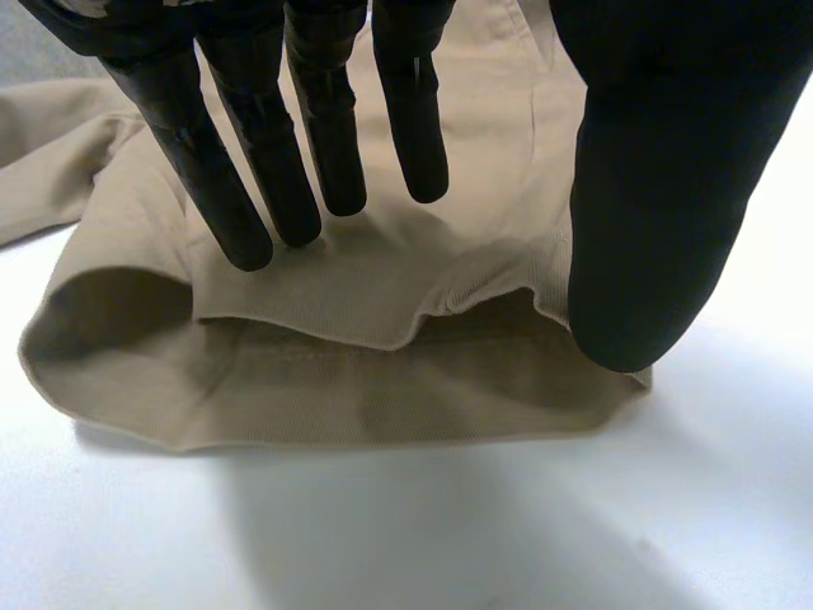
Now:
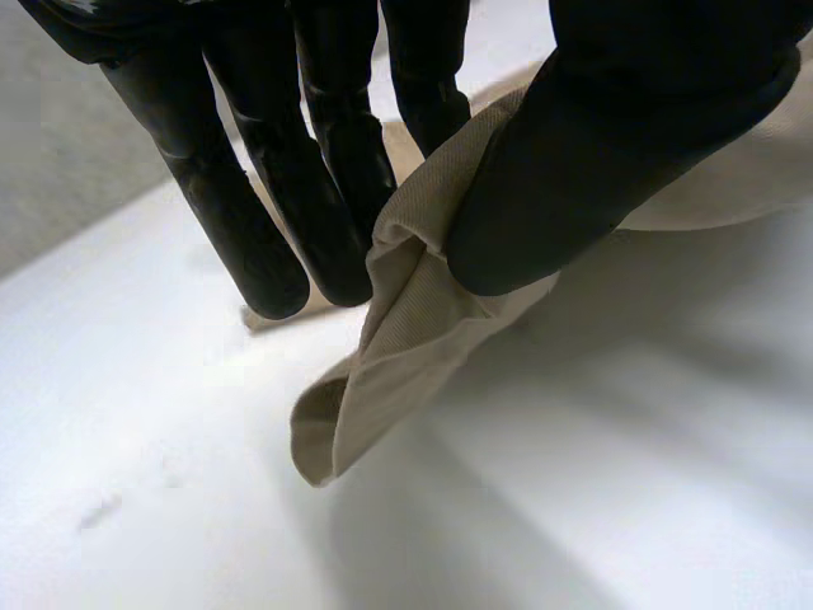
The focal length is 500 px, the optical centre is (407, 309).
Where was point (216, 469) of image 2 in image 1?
out of view
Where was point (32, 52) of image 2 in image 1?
out of view
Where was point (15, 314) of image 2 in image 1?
out of view
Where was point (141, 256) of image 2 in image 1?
out of view
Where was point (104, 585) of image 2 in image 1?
out of view
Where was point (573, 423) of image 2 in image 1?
[412, 523]
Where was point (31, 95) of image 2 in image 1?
out of view
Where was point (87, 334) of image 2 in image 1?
out of view
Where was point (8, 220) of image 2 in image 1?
out of view
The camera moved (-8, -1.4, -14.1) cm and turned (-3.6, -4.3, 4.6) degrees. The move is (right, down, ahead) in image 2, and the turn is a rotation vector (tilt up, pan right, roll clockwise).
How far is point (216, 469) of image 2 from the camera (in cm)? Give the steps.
Match in image 1: out of view, so can't triangulate
Depth ≈ 34.2 cm
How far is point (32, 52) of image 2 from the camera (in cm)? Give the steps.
Match in image 1: out of view, so can't triangulate
Depth ≈ 62.7 cm
